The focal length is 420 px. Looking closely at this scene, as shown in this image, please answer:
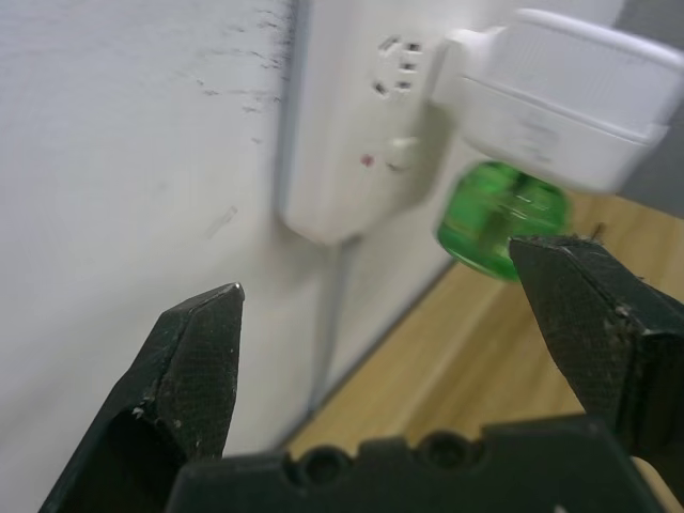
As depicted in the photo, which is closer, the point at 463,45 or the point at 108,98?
the point at 108,98

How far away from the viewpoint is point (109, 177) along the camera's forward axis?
10.1 cm

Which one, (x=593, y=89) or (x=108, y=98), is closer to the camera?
(x=108, y=98)

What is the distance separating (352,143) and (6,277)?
4.01 inches

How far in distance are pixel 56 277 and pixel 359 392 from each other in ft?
0.747

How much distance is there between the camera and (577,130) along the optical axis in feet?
0.407

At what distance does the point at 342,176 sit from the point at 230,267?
5.3cm

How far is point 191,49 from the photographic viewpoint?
10.3 cm

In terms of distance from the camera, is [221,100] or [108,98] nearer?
[108,98]

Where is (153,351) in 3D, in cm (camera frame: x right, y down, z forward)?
(-3.4, 1.7, 7.4)

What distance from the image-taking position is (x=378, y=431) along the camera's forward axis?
275mm

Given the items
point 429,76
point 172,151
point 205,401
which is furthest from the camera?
point 429,76

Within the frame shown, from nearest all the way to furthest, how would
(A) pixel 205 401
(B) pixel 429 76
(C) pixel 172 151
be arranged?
(A) pixel 205 401 → (C) pixel 172 151 → (B) pixel 429 76

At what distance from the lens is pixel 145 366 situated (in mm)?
70

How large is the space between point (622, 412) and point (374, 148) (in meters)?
0.112

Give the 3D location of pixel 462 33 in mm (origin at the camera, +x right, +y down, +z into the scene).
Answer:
(41, -76, 144)

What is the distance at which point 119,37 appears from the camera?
0.285 feet

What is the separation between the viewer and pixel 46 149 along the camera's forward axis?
86 mm

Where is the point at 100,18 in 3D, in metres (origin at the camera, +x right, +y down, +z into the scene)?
(-0.048, -0.047, 0.082)

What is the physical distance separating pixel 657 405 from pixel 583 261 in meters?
0.027

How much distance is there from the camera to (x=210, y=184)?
0.426 ft

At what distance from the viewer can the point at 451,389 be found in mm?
312

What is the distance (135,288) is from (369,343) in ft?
0.782
